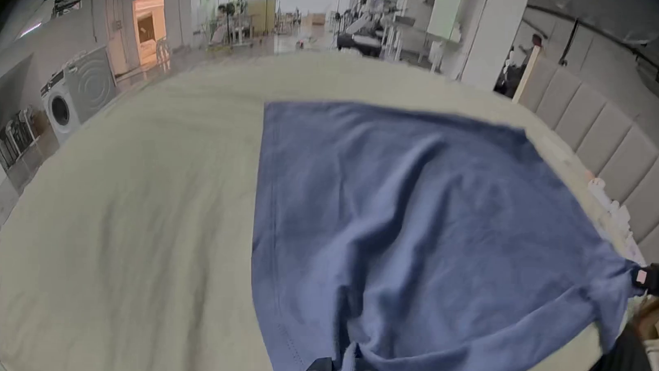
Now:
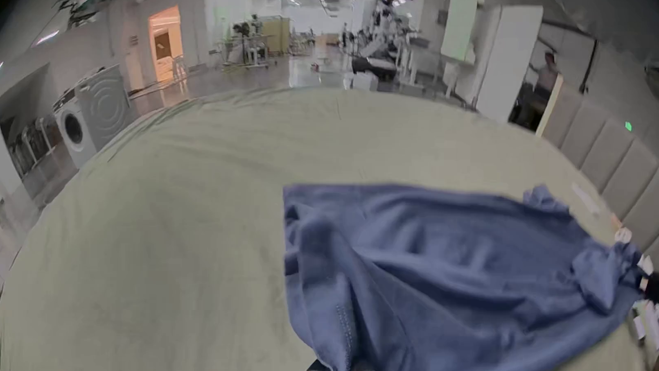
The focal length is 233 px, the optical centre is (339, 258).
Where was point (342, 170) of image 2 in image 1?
[317, 99]
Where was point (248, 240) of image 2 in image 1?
[237, 135]
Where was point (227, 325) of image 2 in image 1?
[215, 181]
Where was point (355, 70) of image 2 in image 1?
[340, 46]
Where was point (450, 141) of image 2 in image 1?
[418, 89]
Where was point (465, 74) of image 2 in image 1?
[450, 52]
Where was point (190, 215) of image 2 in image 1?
[189, 128]
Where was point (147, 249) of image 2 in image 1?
[150, 153]
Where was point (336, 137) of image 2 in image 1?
[313, 82]
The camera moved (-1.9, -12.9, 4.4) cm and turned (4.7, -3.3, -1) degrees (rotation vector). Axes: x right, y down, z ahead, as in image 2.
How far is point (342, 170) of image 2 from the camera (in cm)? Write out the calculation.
Match in image 1: (317, 99)
Lens distortion: too large to triangulate
Depth ≈ 34.9 cm
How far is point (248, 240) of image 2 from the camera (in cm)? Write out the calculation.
Match in image 1: (237, 135)
Lens distortion: too large to triangulate
Depth ≈ 25.2 cm
